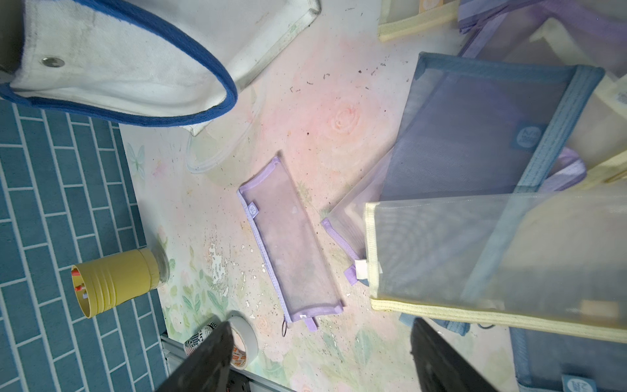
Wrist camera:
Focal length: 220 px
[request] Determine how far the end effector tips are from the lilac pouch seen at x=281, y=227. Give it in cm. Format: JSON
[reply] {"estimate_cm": 26.7}
